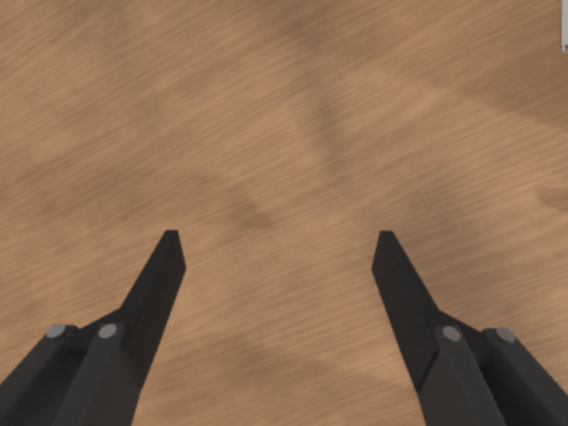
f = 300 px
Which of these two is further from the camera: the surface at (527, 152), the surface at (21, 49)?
The surface at (21, 49), by depth.
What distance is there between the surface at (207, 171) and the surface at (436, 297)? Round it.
It's about 6in.
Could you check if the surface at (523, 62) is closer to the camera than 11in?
yes
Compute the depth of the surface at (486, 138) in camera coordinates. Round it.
About 6in from the camera.
